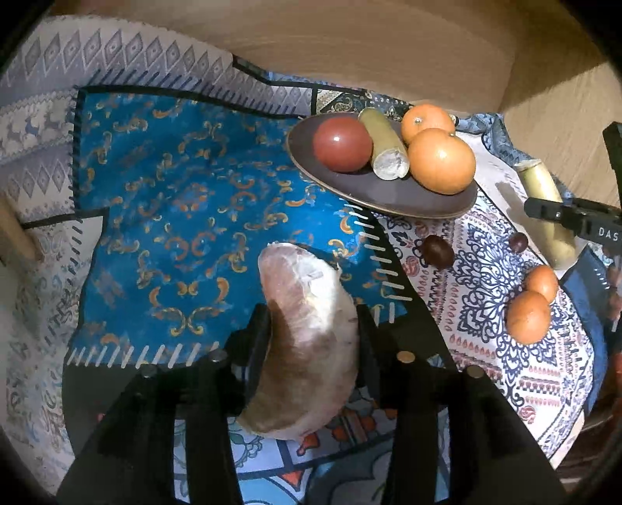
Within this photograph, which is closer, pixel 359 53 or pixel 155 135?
pixel 155 135

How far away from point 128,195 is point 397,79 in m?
0.371

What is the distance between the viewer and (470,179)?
172 mm

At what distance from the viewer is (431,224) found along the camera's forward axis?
180mm

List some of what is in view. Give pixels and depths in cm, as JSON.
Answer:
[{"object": "pale brownish curved fruit wedge", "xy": [307, 342], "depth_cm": 9.8}, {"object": "red tomato", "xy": [342, 144], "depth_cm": 16.8}, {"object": "brown plate", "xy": [389, 194], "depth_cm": 18.7}]

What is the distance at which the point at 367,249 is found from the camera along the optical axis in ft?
0.523

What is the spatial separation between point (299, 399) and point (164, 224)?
149mm

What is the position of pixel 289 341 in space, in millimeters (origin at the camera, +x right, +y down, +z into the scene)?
(-10, 41, 101)

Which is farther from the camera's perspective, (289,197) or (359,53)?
(359,53)

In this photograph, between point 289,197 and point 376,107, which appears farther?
point 376,107

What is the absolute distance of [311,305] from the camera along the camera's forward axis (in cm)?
10.7

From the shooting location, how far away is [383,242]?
164 millimetres

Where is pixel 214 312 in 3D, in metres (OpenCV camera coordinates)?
(-0.053, 0.034, 0.121)

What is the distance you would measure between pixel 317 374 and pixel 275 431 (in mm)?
32

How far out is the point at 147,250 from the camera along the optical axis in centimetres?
14.1

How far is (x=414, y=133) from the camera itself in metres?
0.216

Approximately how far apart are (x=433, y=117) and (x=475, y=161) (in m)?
0.069

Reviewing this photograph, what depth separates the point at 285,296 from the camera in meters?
0.115
